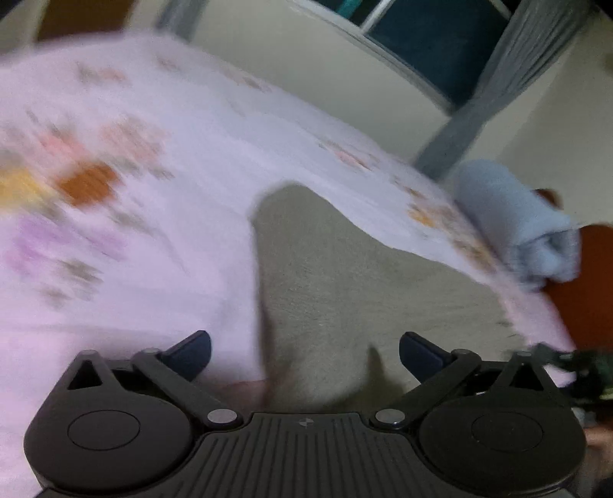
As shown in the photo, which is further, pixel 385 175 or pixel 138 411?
pixel 385 175

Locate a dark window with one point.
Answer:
(433, 42)

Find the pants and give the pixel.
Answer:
[337,291]

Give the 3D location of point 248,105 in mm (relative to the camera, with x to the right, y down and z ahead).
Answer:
(-122, -338, 522)

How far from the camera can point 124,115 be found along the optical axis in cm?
25.6

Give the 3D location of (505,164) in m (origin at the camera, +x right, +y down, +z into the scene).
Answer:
(1.378, -0.712, 1.553)

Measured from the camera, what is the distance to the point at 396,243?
39.4 centimetres

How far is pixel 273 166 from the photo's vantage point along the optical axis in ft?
1.15

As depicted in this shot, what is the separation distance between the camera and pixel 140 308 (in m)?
0.14

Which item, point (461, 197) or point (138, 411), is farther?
point (461, 197)

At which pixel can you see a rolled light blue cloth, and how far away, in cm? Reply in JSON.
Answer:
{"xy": [525, 230], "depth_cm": 77.7}

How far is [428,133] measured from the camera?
5.137ft

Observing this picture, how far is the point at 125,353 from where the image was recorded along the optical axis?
0.370ft

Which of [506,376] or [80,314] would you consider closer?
[506,376]

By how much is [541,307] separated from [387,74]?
1.45 meters

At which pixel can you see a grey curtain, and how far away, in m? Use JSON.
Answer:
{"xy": [510, 88], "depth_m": 1.207}

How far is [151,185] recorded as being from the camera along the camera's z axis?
0.684ft

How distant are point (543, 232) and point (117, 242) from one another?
1.14 metres

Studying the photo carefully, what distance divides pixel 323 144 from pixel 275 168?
0.863 ft

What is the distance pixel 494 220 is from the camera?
0.92 meters

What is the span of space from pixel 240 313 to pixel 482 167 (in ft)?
4.38
